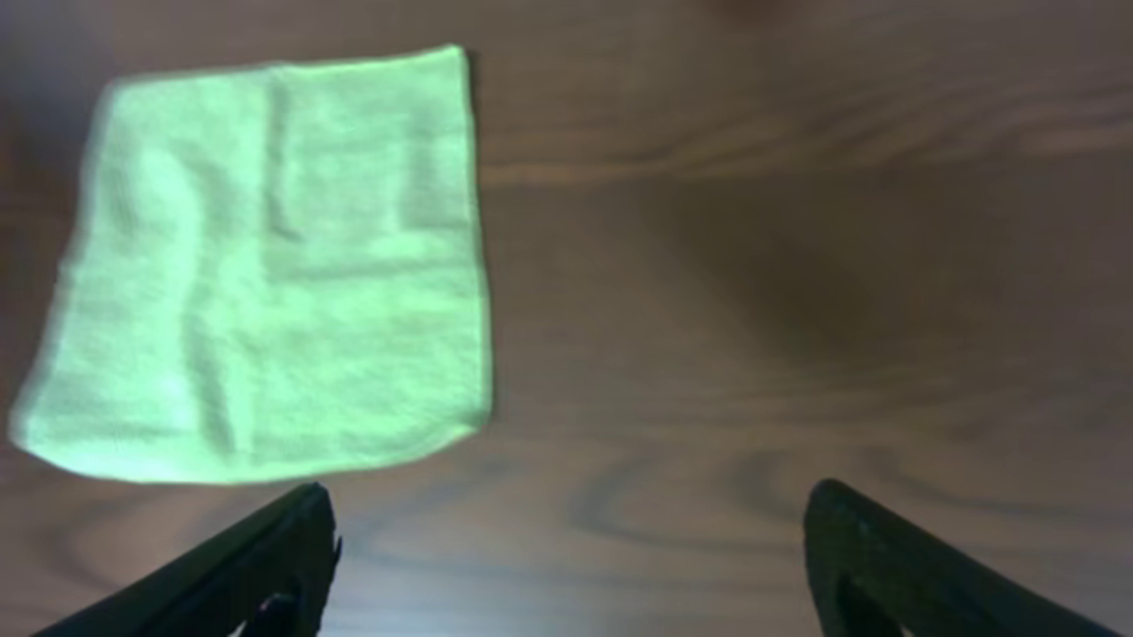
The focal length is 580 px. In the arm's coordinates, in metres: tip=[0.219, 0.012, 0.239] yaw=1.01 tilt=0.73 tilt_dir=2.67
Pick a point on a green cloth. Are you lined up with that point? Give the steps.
Green cloth: pixel (266, 353)
Spot straight below the gripper: (598, 504)
Error right in the picture ≈ -0.214 m
Error up in the picture ≈ 0.091 m
Picture right, in the arm's axes = (cos(yaw), sin(yaw)) = (cos(1.01), sin(1.01)) = (0.532, 0.847)
Picture up, in the arm's axes = (-sin(yaw), cos(yaw)) = (-0.847, 0.532)
Move = error right × picture right + error up × picture up = -0.214 × (0.532, 0.847) + 0.091 × (-0.847, 0.532) = (-0.191, -0.133) m
Target = tip + move = (0.219, 0.012) + (-0.191, -0.133) = (0.028, -0.121) m
Length of the move = √((-0.191)² + (-0.133)²) = 0.233 m
Lined up (within 0.02 m)? 0.233 ≥ 0.02, so no
